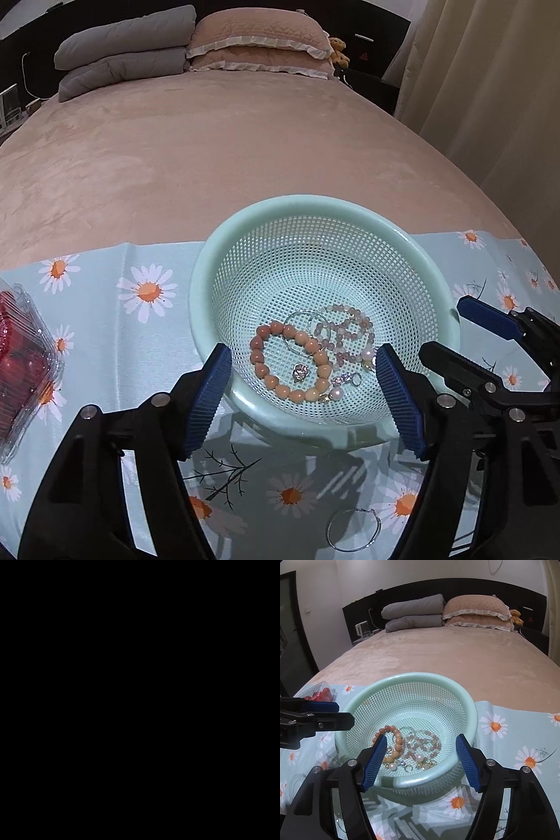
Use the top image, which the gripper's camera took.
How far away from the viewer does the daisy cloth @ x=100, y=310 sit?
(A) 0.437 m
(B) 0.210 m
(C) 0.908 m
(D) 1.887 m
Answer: B
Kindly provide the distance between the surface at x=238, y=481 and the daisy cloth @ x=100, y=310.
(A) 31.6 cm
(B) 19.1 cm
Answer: B
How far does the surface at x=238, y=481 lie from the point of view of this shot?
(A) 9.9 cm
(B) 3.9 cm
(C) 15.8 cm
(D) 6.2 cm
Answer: C
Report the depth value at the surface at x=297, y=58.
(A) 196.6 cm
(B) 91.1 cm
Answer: B
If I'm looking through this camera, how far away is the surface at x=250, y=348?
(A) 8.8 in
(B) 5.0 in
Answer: A
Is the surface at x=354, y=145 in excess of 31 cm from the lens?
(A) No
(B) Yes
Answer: B
